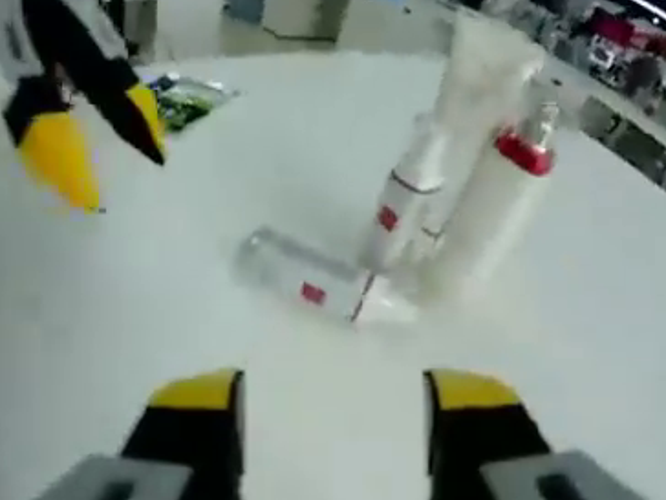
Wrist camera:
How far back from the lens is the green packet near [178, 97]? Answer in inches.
approximately 16.5 inches
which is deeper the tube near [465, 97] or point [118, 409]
the tube near [465, 97]
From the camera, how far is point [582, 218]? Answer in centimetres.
approximately 43.6 centimetres
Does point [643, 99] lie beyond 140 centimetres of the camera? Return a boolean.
true
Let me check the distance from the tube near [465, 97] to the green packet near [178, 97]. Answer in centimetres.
approximately 35.4 centimetres
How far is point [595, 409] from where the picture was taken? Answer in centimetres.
approximately 22.1 centimetres
